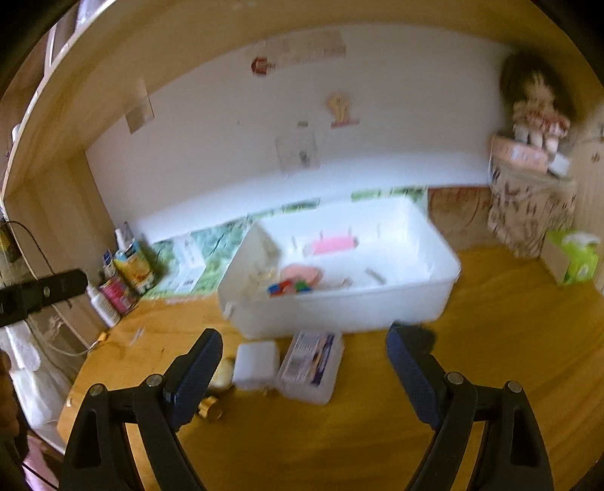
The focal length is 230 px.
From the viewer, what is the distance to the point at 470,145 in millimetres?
328

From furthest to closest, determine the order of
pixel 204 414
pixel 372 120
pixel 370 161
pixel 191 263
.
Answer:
pixel 191 263
pixel 370 161
pixel 372 120
pixel 204 414

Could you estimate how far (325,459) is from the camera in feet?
0.568

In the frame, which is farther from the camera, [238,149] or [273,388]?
[238,149]

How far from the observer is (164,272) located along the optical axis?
573 mm

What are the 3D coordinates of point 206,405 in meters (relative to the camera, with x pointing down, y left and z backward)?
(0.162, 0.116, -0.220)

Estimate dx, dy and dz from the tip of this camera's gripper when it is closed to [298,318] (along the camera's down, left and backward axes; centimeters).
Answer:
(2.7, 1.0, -15.2)

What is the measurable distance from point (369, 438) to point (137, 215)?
651mm

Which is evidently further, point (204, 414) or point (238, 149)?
point (238, 149)

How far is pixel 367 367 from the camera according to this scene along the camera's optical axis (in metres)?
0.254

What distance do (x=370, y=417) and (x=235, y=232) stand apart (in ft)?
1.404

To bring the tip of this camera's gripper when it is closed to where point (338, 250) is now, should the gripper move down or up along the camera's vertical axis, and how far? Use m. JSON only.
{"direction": "up", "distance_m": 0.069}

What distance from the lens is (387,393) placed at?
8.64 inches

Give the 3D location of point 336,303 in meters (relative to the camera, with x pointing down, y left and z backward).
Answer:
(0.041, -0.035, -0.259)

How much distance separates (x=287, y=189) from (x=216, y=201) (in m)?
0.152

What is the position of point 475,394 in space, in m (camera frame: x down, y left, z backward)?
(0.045, -0.060, -0.056)

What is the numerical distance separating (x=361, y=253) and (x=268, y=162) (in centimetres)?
24.6

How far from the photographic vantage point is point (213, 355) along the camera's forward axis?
3.73 inches

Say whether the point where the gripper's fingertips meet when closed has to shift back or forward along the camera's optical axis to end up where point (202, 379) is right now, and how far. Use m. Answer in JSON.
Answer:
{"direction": "back", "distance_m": 0.048}

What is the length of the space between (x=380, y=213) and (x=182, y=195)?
1.375 ft

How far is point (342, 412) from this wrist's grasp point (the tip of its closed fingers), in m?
0.154

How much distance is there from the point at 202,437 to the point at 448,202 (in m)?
0.581

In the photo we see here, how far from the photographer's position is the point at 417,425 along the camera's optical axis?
17.9 centimetres

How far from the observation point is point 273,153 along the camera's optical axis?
38.6 centimetres

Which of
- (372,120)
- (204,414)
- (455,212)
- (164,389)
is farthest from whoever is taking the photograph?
(455,212)

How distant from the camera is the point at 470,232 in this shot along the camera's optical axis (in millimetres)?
404

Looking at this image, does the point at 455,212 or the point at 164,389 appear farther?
the point at 455,212
